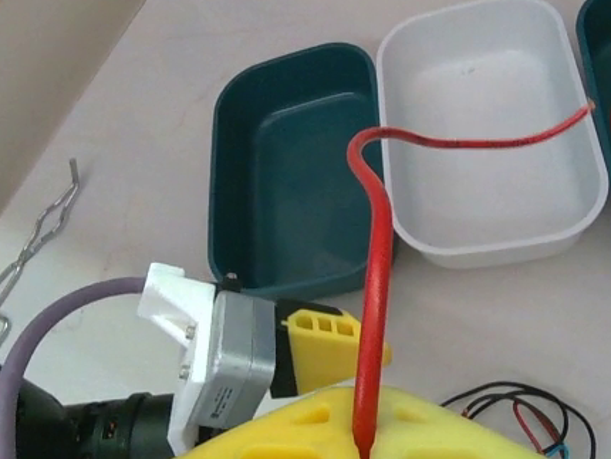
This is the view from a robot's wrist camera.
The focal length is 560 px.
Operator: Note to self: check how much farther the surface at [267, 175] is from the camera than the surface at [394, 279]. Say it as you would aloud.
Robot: Nine centimetres.
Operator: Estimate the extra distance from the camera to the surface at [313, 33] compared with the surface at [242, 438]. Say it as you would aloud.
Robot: Fifty-seven centimetres.
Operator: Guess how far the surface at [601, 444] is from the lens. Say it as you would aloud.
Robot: Thirty-seven centimetres.
